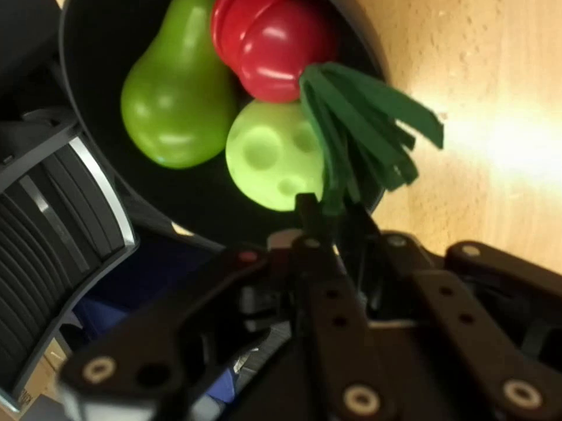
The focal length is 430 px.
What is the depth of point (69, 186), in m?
1.17
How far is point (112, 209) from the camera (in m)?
1.27
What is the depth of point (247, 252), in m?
0.12
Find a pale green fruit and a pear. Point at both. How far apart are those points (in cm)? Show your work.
Pale green fruit: at (270, 158), depth: about 20.4 cm
Pear: at (179, 99), depth: about 21.1 cm
Gap in the image plane: about 5.3 cm
Depth gap = 21.1 - 20.4 = 0.7 cm
Total distance = sqrt(gap in the image plane^2 + depth gap^2) = sqrt(5.3^2 + 0.7^2) = 5.3 cm
